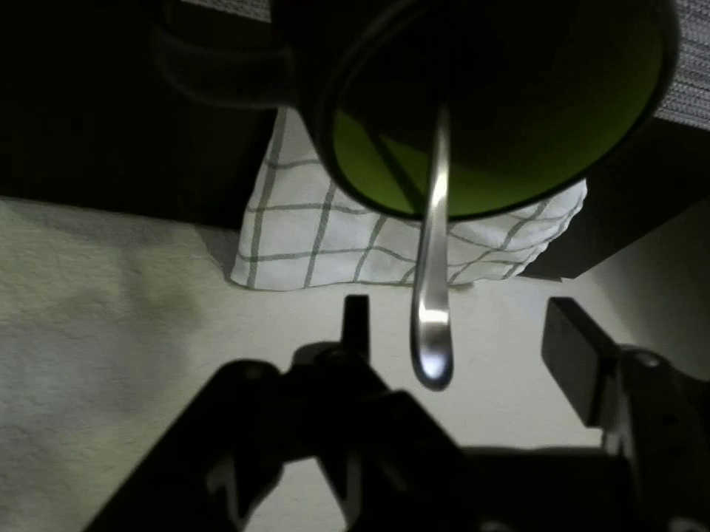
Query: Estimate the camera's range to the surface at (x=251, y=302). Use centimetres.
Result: 33.9
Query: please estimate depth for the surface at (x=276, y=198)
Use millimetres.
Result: 297
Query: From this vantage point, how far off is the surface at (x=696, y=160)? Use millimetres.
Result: 353
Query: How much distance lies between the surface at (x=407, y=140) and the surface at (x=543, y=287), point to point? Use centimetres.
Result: 35.8
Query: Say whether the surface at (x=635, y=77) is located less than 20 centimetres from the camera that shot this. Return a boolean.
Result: True
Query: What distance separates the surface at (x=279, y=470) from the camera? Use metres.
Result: 0.119
